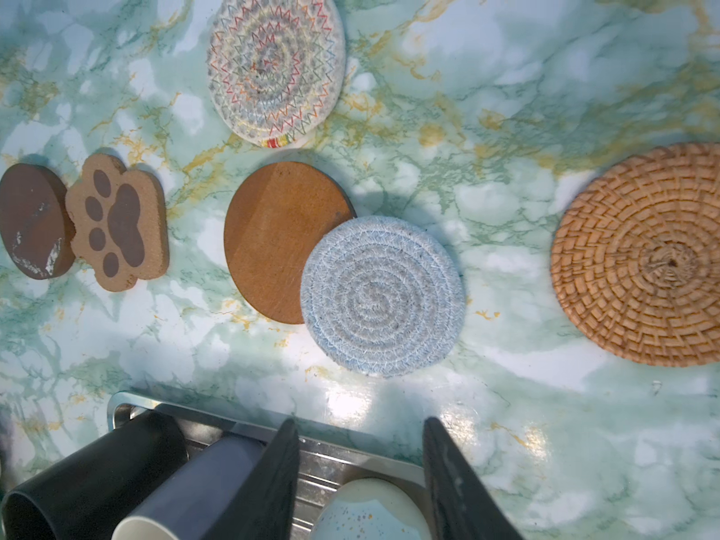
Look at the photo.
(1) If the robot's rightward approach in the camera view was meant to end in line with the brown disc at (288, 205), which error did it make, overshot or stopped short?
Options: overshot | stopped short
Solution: overshot
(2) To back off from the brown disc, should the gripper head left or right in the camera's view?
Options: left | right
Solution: right
